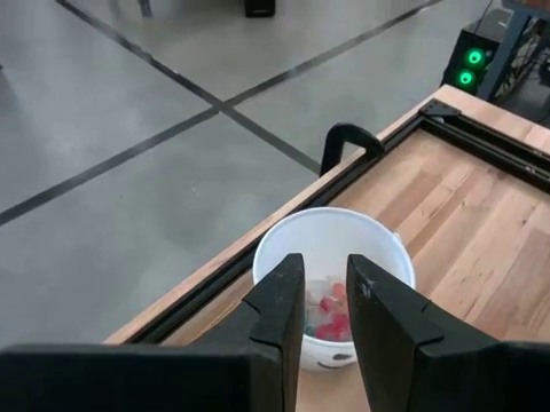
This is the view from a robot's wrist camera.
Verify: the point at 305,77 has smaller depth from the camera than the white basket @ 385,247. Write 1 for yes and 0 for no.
0

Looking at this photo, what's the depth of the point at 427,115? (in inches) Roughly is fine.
Approximately 26 inches.

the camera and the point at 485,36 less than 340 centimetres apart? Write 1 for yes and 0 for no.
1

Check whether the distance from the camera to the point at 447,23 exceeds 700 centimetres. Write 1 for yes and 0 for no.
0

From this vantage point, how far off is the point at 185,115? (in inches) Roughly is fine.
86 inches from the camera.

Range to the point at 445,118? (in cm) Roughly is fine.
The point at 445,118 sits about 67 centimetres away.

